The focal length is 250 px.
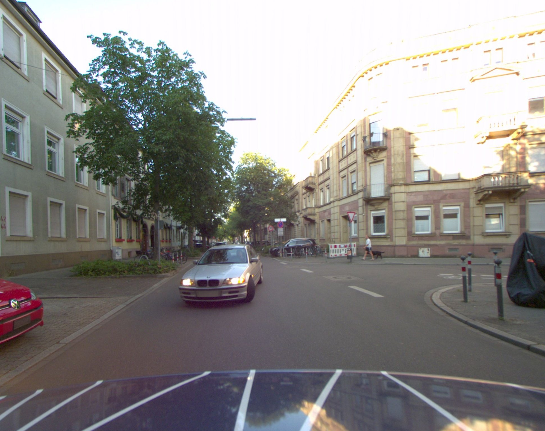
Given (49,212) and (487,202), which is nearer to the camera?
(49,212)

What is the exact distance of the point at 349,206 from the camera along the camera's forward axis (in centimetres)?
2267

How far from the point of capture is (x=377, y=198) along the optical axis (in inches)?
728

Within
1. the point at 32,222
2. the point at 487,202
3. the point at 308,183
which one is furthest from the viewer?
the point at 308,183

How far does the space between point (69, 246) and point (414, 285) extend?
691 inches

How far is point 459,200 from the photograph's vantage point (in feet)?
59.2

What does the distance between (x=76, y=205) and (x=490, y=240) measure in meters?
26.2

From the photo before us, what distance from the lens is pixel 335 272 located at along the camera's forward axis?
1227 cm

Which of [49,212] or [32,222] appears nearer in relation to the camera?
[32,222]

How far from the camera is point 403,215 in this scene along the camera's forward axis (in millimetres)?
18483

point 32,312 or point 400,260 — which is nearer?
point 32,312

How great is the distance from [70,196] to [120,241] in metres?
6.89

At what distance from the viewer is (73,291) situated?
813 cm

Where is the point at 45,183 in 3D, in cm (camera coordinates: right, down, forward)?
(-1173, -166, 1252)

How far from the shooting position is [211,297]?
208 inches

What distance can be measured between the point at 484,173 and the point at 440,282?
1190cm

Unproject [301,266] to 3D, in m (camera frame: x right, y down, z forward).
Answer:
(1.79, 3.24, 15.91)

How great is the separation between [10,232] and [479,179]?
25747mm

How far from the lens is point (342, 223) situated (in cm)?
2415

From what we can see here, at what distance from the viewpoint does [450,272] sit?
12.0m

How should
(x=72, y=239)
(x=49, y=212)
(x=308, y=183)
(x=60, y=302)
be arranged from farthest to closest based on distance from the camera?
1. (x=308, y=183)
2. (x=72, y=239)
3. (x=49, y=212)
4. (x=60, y=302)

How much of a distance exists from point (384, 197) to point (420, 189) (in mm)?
2456

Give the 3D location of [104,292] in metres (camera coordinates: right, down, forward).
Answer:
(-5.80, 2.63, 8.13)
